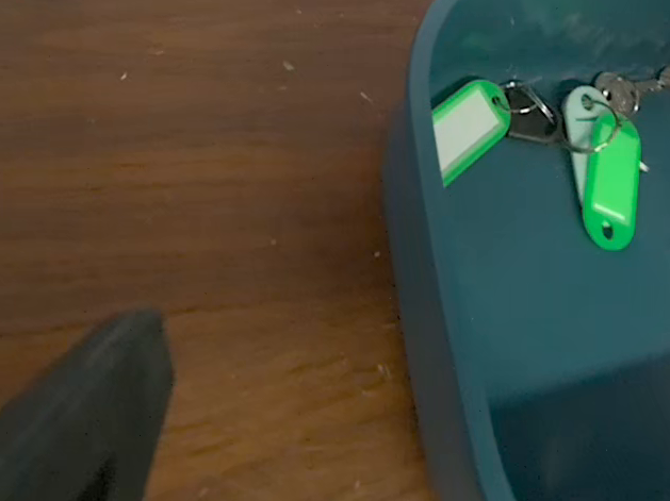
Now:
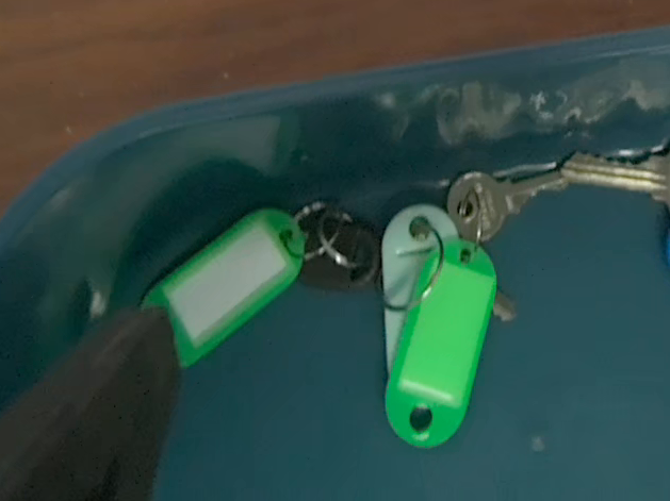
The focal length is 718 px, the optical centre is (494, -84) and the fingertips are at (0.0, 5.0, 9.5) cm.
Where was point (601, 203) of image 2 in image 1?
out of view
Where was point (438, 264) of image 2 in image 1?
[604, 126]
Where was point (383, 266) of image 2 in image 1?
[568, 125]
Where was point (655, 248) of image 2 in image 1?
out of view
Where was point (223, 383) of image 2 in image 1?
[469, 203]
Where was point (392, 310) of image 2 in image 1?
[581, 153]
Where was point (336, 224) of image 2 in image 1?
[526, 97]
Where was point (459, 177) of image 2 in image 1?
[600, 74]
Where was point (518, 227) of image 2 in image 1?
[638, 112]
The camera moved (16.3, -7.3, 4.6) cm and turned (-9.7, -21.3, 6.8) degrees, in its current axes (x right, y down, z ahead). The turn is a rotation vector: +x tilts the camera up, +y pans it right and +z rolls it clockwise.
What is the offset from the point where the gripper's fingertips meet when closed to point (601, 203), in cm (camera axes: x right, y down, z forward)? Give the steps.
In image 1: out of view, so can't triangulate
Depth ≈ 21.7 cm
Right of the camera ≈ 3.2 cm
Down from the camera ≈ 8.1 cm
From the fingertips = (right, down, depth) − fingertips = (3.2, 8.1, 21.7) − (0.0, 5.0, 9.5) = (3.2, 3.1, 12.2) cm
Is that point where the fingertips would close? no
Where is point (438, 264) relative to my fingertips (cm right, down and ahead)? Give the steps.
In image 1: (604, 126)
Lens distortion: small
With the camera's turn undone = (604, 126) rotated by (9.7, 21.3, -6.8) degrees = (920, -14)
Parallax in x = 920 − 438 = 482 px
Pixels from centre = 920 − 494 = 426 px
Depth = (focal length × move right − pixels from centre × move ahead) / parallax = (718 × 16.3 − 426 × 4.6) / 482 = (11703.4 − 1959.6) / 482 = 9743.8 / 482 = 20.2 cm
Right of the camera ≈ -1.6 cm
Down from the camera ≈ 9.1 cm
From the fingertips = (right, down, depth) − fingertips = (-1.6, 9.1, 20.2) − (0.0, 5.0, 9.5) = (-1.6, 4.1, 10.7) cm
Is that point where the fingertips would close? no
